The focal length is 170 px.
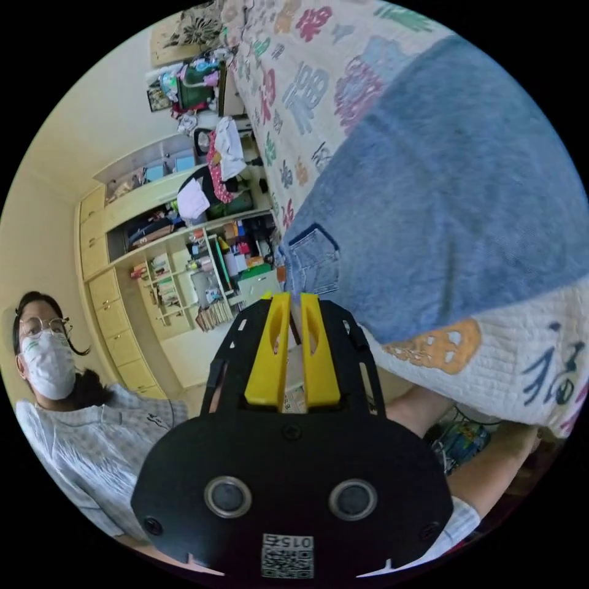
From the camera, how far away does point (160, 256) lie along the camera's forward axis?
2.00 metres

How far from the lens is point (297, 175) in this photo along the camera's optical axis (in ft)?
1.13

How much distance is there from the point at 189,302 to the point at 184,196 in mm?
1571

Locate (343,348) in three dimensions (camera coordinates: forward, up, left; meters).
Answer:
(0.079, -0.024, -0.023)

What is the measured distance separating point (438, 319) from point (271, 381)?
19.0 centimetres

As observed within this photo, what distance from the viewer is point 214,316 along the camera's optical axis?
1963 mm

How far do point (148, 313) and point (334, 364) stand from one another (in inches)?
120.15

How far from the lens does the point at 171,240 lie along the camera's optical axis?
5.666ft

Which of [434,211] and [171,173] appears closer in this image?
[434,211]

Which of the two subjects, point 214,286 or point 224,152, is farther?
point 214,286

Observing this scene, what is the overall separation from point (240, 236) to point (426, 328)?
6.889 feet

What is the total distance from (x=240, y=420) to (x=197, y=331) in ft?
9.17

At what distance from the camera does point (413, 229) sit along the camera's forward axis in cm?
15.0

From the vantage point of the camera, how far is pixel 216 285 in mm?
2028

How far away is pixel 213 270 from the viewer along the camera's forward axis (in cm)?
195.3

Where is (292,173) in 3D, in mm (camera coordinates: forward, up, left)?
(359, 306, 9)

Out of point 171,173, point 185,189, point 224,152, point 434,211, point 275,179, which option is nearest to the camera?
point 434,211

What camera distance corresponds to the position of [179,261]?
2165 millimetres

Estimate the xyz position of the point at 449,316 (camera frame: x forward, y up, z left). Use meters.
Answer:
(0.139, -0.019, -0.162)

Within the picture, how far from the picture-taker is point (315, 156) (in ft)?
0.84

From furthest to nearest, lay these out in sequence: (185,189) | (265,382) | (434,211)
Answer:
(185,189), (434,211), (265,382)

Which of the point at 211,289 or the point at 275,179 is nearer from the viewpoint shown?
the point at 275,179

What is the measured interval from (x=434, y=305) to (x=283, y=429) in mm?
192
